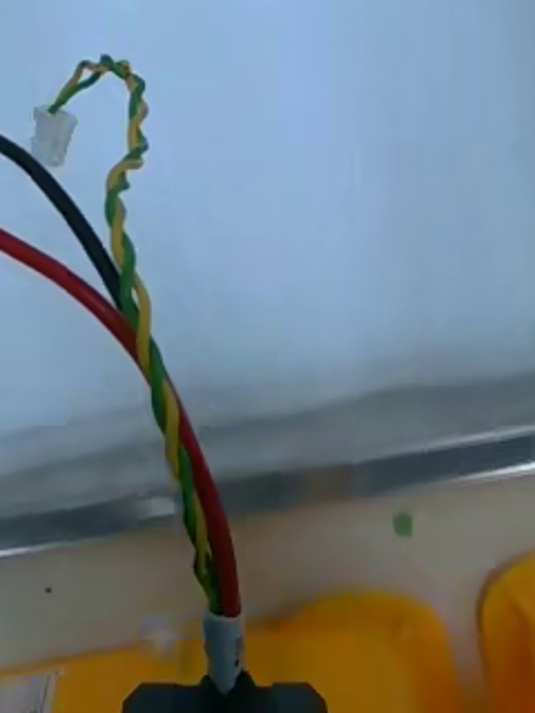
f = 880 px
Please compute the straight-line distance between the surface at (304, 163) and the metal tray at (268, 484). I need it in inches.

That's roughly 3.2 inches.

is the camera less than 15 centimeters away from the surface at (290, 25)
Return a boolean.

False

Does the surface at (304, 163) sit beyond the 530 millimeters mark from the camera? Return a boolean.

False

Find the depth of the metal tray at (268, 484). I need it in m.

About 0.227 meters.

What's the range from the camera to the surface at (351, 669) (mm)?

I'd say 246 millimeters.

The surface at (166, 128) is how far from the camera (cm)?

Maybe 21.2 centimeters.

